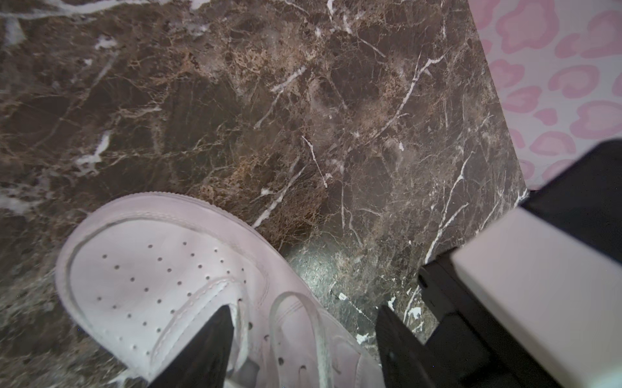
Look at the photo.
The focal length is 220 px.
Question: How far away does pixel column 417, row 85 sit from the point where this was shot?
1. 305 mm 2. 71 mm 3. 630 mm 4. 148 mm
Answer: 1.

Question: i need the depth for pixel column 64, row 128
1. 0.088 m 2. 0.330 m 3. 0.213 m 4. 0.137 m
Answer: 4.

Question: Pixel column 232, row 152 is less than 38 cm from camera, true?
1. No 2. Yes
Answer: 2.

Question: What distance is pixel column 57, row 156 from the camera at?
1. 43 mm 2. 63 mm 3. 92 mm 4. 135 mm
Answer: 4.

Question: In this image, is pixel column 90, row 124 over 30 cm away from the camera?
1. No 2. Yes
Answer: 1.

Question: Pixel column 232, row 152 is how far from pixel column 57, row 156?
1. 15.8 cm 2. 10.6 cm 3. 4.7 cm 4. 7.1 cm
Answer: 2.

